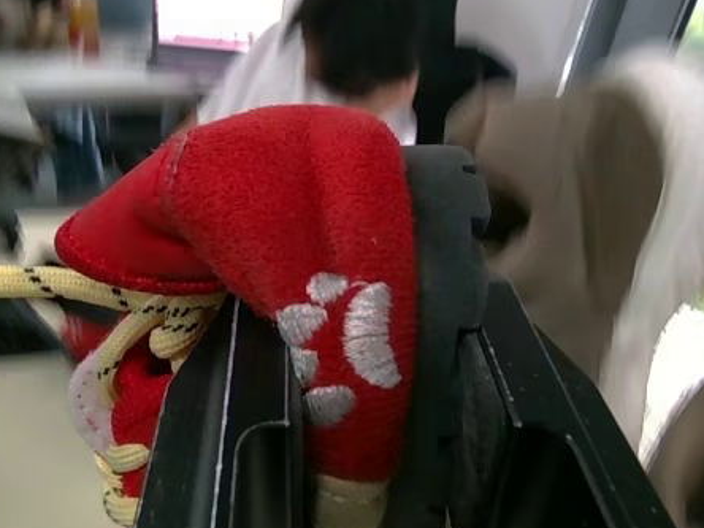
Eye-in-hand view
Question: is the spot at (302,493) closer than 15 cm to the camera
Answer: Yes

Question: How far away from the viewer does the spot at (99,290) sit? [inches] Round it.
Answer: 3 in from the camera.

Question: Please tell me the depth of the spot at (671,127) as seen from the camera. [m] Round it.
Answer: Its depth is about 0.24 m.

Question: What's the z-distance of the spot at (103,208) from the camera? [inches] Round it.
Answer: Roughly 3 in from the viewpoint.

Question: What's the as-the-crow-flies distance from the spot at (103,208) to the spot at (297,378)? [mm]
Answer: It comes to 36 mm.

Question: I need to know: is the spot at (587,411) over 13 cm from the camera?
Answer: No

